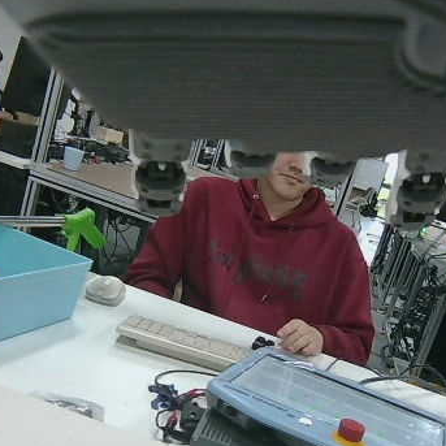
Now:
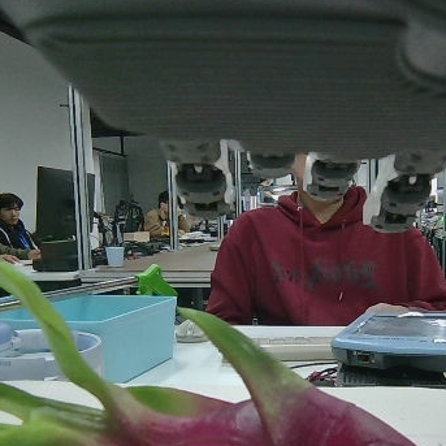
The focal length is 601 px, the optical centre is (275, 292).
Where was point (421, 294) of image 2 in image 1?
[340, 318]
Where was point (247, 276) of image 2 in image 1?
[184, 243]
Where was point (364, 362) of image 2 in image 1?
[230, 415]
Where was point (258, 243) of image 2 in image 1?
[204, 216]
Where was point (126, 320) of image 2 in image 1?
[26, 280]
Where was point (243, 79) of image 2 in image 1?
on the gripper
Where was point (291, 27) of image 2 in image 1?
on the gripper
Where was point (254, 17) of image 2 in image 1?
on the gripper
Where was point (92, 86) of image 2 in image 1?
on the gripper
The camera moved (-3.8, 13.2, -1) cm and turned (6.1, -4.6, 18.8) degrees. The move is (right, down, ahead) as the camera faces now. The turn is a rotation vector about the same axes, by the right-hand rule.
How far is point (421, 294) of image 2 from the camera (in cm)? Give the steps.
Match in image 1: (340, 318)
Lens distortion: small
Without the rotation = (340, 318) rotated by (-6.1, 4.6, -18.8) degrees = (405, 351)
Shift in y = 351 - 294 = 57 px
Pixels from centre = 351 - 292 = 59 px
Depth = (focal length × move down - pixels from centre × move ahead) / shift = (601 × 13.2 - 59 × (-1)) / 57 = (7933.2 - (-59)) / 57 = 7992.2 / 57 = 140.2 cm
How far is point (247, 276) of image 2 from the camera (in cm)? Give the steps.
Match in image 1: (184, 243)
Lens distortion: small
Without the rotation = (184, 243) rotated by (-6.1, 4.6, -18.8) degrees = (232, 330)
Shift in y = 330 - 276 = 54 px
Pixels from centre = 330 - 292 = 38 px
Depth = (focal length × move down - pixels from centre × move ahead) / shift = (601 × 13.2 - 38 × (-1)) / 54 = (7933.2 - (-38)) / 54 = 7971.2 / 54 = 147.6 cm
